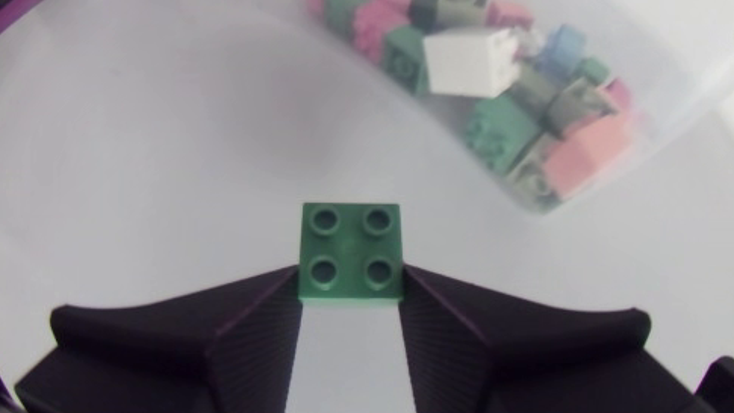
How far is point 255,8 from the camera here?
23.4 cm

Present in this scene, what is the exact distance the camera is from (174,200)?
160 millimetres

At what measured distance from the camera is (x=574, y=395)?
3.5cm

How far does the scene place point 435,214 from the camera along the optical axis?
16.8 cm

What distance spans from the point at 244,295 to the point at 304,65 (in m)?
0.18

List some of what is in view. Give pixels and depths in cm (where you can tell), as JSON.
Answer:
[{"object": "container", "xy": [672, 94]}, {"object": "green brick", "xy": [350, 248], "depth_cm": 10.2}]

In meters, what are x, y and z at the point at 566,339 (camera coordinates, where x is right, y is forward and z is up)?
(0.027, 0.039, -0.019)

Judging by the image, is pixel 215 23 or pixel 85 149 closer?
pixel 85 149

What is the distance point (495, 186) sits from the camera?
176mm

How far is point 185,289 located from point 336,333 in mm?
73

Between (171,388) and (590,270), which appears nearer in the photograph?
(171,388)

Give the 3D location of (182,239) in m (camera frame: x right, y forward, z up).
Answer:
(-0.090, 0.151, -0.018)

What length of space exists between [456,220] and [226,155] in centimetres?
12.5

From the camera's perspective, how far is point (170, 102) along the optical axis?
0.615 feet

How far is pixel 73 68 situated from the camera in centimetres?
20.0

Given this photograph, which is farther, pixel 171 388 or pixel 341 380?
pixel 341 380

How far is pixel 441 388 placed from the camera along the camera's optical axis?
0.208 feet

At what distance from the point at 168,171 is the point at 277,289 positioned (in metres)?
0.13
